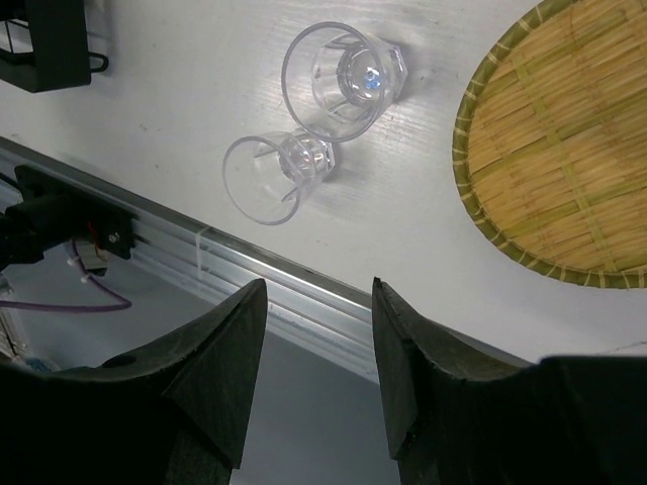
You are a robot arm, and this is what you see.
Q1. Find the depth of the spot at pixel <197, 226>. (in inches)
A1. 16.9

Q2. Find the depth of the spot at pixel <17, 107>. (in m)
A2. 0.479

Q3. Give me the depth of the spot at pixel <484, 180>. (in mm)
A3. 259

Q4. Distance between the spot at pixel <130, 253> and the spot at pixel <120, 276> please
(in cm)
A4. 6.3

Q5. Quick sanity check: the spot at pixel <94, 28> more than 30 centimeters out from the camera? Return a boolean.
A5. True

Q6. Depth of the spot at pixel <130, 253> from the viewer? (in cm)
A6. 49.8

